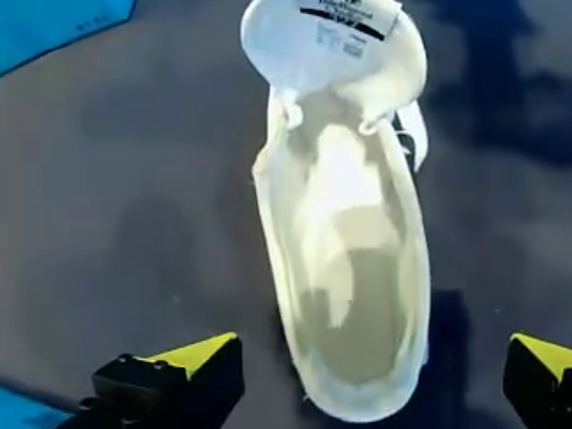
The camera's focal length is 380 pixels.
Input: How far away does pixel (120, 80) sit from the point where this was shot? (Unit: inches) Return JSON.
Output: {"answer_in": 13}
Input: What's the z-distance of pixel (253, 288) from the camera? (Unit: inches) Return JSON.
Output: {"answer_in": 11}
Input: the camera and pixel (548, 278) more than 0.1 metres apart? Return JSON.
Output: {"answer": true}
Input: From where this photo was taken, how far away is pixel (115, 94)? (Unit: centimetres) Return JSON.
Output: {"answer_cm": 34}
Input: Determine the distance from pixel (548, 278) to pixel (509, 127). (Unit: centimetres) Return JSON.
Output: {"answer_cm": 12}
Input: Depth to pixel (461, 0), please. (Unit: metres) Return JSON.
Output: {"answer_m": 0.29}
